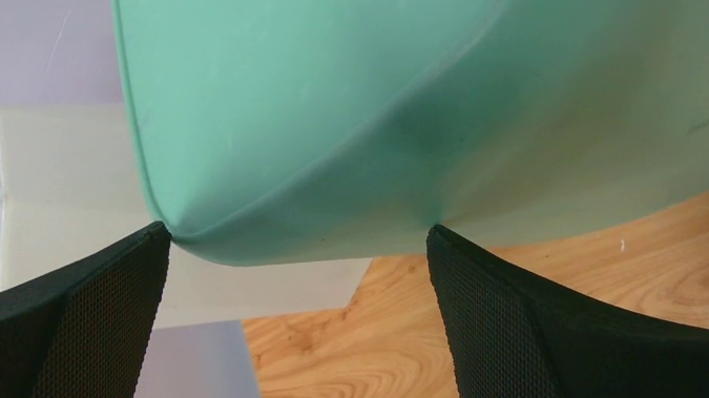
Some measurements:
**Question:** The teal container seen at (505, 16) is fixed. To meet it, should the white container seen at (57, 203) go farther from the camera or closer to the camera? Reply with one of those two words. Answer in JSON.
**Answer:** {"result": "closer"}

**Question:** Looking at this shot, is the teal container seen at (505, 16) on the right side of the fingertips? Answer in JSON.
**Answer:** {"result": true}

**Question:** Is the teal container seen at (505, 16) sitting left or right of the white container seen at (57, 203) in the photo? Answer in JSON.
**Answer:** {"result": "right"}

